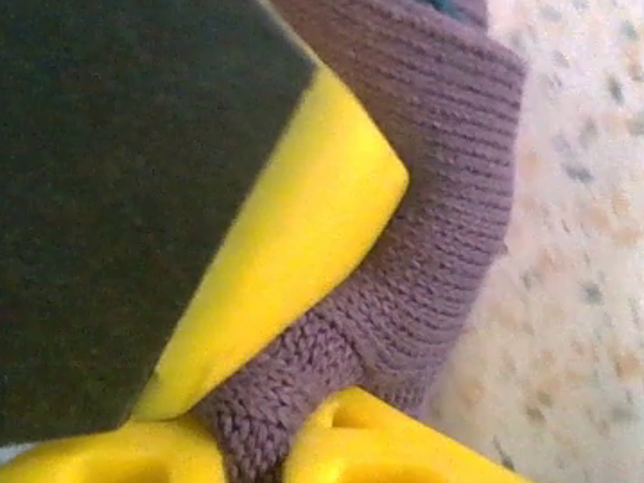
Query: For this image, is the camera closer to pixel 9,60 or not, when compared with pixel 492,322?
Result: Yep.
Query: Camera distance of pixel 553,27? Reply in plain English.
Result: 103 mm from the camera.
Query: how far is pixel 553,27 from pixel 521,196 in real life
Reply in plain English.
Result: Best guess: 25 mm.
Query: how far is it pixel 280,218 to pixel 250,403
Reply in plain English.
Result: About 24 mm, straight-line.
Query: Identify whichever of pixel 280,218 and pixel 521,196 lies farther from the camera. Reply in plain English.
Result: Pixel 521,196 is the more distant one.
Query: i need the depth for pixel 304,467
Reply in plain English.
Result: About 71 mm.
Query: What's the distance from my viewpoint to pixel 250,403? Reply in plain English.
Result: About 75 mm.
